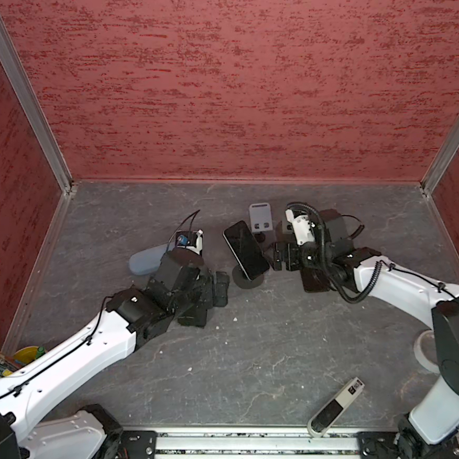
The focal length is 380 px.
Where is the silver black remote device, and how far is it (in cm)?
(320, 425), 74.1 cm
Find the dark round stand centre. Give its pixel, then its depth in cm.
(241, 279), 98.0 cm
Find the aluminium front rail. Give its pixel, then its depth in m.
(85, 454), 0.614 m
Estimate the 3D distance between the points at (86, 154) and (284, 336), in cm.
80.3
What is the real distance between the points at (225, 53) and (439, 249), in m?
0.798
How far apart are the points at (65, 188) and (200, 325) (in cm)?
69.5
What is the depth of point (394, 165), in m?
1.216
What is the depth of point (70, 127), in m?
1.101
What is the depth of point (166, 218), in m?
1.152
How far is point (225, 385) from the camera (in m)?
0.843
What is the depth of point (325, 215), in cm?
74.2
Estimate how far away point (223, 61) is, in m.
0.937
